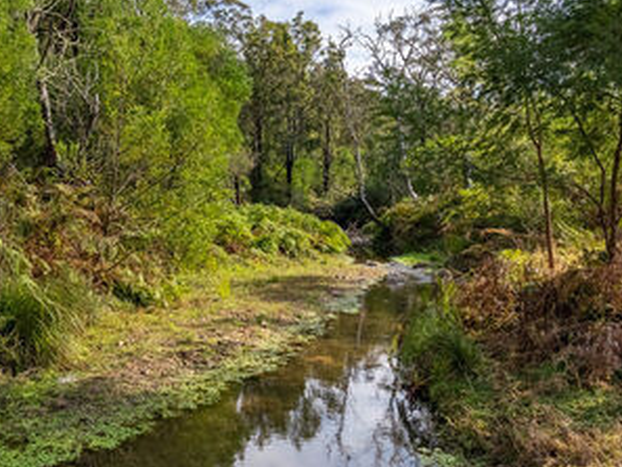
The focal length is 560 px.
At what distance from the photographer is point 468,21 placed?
8.50 metres

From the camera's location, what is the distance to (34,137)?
10360 mm

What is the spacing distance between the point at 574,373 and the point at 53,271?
19.6 feet

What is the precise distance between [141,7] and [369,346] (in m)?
7.10

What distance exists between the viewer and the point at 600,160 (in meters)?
7.80

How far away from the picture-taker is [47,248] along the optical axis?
761 cm

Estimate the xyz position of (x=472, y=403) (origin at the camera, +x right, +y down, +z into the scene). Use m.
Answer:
(1.37, 1.52, 5.72)

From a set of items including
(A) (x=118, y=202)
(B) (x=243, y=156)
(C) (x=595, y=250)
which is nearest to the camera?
(C) (x=595, y=250)

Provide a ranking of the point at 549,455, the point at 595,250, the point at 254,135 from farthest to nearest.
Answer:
the point at 254,135 → the point at 595,250 → the point at 549,455

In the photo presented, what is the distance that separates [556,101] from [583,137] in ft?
1.71

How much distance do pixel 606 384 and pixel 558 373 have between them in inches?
14.3

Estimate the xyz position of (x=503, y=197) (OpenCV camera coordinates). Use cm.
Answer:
(336, -71, 1139)

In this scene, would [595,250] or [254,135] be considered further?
[254,135]

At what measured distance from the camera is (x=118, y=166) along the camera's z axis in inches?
366

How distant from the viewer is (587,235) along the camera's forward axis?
32.7 feet

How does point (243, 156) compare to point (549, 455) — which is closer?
point (549, 455)

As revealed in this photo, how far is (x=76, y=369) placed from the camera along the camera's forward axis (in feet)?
20.1

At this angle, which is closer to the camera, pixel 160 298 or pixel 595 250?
pixel 595 250

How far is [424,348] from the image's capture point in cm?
686

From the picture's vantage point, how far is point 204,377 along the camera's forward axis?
6522mm

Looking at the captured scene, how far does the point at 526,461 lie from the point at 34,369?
15.5ft

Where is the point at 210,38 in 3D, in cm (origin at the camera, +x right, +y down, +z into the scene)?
(-274, -522, 1446)

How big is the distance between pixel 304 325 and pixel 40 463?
581 cm
